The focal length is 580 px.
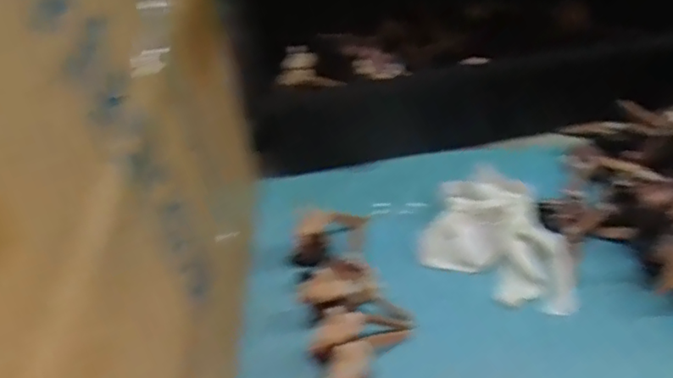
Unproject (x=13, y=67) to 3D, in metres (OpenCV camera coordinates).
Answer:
(-0.097, -0.037, 0.174)

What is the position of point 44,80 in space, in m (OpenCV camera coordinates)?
(-0.096, -0.035, 0.190)

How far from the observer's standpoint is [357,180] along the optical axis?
540 mm

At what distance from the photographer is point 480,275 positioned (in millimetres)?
435

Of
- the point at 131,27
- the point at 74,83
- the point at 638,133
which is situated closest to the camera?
the point at 74,83

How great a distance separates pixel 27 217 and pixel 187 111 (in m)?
0.16

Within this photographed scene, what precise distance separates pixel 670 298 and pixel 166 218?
34.1 cm

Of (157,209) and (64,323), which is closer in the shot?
(64,323)

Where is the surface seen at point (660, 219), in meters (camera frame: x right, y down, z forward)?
(0.221, 0.021, 0.395)

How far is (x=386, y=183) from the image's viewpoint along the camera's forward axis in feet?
1.72

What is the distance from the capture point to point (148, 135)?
0.26 meters

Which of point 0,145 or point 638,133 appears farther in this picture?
point 638,133

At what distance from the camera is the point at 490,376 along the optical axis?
397mm

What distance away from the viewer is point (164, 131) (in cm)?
28.3

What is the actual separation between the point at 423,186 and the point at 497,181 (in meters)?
0.06

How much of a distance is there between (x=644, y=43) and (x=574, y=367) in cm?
30.1

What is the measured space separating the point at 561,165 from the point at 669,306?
0.466 ft

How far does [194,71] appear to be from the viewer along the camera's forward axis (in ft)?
1.13

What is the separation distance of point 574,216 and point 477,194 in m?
0.08

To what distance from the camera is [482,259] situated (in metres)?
0.44

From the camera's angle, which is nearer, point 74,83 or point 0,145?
point 0,145

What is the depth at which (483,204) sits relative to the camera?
0.45 metres

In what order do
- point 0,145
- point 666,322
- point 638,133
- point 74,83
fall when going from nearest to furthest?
point 0,145 → point 74,83 → point 666,322 → point 638,133
